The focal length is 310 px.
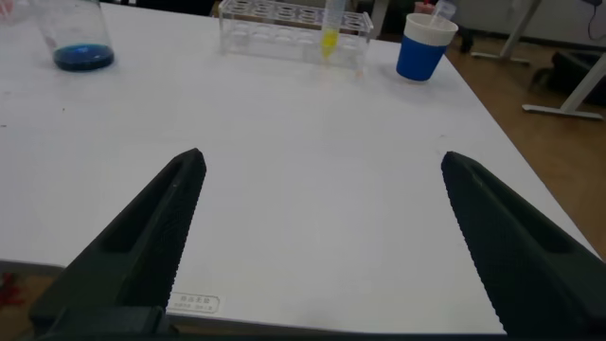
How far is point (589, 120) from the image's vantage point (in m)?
2.087

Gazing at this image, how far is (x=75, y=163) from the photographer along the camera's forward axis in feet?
0.976

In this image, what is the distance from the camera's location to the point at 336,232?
0.277m

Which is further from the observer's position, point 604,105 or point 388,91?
point 604,105

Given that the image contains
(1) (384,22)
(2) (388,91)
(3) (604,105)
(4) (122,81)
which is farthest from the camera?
(1) (384,22)

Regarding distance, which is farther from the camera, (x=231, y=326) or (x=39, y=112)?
(x=39, y=112)

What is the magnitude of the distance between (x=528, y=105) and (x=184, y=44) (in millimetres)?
2351

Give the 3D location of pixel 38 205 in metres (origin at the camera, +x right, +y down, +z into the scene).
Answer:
(-0.224, 0.026, 0.259)

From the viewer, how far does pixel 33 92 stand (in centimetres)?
37.2

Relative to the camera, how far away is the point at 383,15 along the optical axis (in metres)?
1.647

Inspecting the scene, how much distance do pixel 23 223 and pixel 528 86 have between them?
302.5 centimetres

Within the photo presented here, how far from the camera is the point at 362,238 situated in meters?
0.275

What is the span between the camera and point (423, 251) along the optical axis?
273 millimetres

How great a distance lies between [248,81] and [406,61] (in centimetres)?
25.4

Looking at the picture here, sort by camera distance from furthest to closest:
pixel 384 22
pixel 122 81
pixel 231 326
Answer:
pixel 384 22 → pixel 122 81 → pixel 231 326

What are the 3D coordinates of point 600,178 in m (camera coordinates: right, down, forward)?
(1.602, 0.023, 1.623)

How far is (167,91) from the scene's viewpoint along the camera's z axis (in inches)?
16.06

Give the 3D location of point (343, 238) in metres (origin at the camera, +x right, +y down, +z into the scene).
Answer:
(0.038, 0.057, 0.273)

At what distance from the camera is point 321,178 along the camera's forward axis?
0.324m

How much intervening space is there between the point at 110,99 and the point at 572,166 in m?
2.163

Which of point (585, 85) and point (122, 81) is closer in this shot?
point (122, 81)

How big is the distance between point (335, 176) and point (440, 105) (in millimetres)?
248

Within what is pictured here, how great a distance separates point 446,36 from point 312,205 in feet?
1.115
